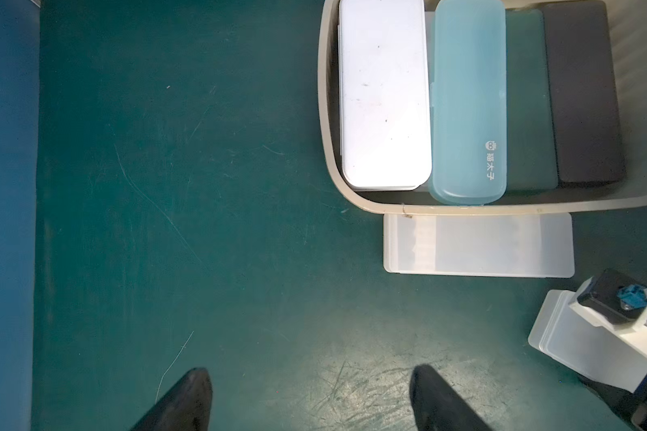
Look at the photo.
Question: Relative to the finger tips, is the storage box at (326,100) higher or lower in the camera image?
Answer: higher

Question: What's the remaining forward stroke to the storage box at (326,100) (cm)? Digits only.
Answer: 22.8

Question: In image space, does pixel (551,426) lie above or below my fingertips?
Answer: below

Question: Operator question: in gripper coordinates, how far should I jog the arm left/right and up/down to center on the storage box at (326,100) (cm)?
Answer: right: 1.3 / up: 5.1

